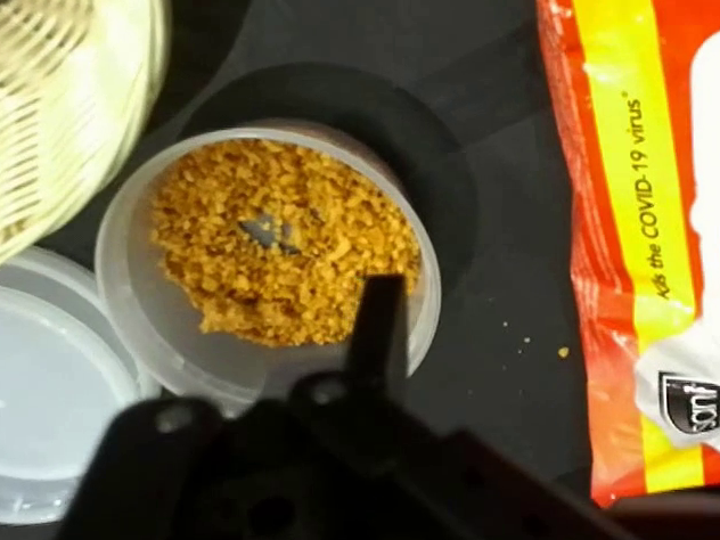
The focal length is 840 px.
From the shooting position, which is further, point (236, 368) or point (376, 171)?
point (236, 368)

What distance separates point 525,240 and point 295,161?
91 millimetres

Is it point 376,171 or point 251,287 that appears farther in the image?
point 251,287

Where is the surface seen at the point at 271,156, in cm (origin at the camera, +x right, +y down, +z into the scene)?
(-3.0, -4.0, 29.7)

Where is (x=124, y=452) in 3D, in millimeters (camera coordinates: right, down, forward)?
(-27, 21, 106)

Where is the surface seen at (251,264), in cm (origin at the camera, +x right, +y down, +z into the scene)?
(-4.0, -0.2, 32.8)

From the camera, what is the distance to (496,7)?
10.67 inches

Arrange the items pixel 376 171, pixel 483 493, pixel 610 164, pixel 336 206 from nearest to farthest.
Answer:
pixel 483 493, pixel 610 164, pixel 376 171, pixel 336 206

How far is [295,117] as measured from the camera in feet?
0.99

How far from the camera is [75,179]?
0.892 ft

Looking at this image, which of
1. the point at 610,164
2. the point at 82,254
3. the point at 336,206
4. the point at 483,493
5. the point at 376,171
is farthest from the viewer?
the point at 82,254

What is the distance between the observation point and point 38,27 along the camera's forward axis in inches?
11.80

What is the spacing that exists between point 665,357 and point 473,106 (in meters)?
0.11

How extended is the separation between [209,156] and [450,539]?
233 mm

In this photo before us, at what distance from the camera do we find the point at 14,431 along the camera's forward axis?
0.39m

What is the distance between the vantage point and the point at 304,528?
0.12 metres

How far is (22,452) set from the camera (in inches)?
15.66

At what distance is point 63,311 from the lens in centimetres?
35.2

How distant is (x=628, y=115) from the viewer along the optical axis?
0.23 meters

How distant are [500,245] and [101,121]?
0.475ft

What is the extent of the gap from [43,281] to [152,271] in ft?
0.16

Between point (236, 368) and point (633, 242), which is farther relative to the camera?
point (236, 368)

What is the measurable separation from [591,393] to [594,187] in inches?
3.89
